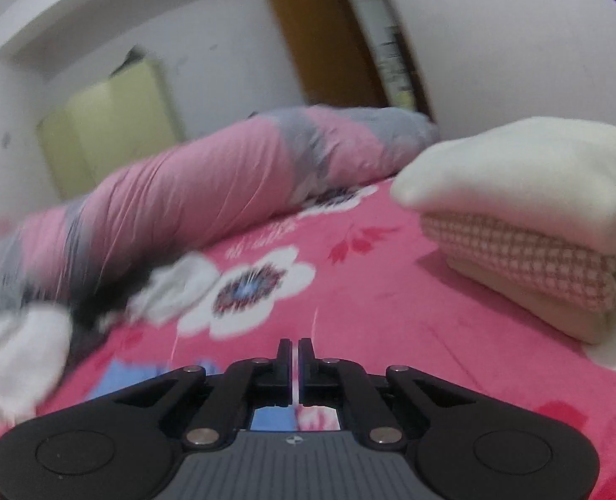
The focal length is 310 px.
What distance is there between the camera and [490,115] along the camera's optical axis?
1266 millimetres

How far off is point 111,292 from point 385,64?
264.4 cm

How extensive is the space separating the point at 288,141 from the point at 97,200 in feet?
1.668

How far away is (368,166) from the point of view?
2.823 ft

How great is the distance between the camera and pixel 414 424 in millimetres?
67

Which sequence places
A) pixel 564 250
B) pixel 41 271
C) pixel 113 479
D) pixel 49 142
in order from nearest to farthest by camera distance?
pixel 113 479
pixel 564 250
pixel 41 271
pixel 49 142

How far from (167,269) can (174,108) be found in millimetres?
2016

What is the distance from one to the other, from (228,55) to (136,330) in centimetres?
239.3

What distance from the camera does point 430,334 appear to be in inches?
11.21

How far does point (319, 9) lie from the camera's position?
1976 millimetres

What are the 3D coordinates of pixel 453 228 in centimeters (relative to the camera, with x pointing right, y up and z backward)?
(15.4, 2.5, -30.7)

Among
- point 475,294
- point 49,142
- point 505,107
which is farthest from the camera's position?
point 49,142

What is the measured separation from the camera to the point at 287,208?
0.830 metres

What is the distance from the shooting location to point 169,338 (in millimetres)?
456

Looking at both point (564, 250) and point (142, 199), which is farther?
point (142, 199)

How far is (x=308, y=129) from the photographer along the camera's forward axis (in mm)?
822

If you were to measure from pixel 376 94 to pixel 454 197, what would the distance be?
8.158 ft

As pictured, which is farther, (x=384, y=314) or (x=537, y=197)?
(x=384, y=314)

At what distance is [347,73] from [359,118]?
63.76 inches

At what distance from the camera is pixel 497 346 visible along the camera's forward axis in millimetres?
234

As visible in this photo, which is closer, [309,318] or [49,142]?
[309,318]

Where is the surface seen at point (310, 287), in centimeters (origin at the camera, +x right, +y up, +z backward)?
(0.4, -5.5, -46.1)

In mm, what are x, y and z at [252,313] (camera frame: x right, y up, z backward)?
(-80, -92, -445)
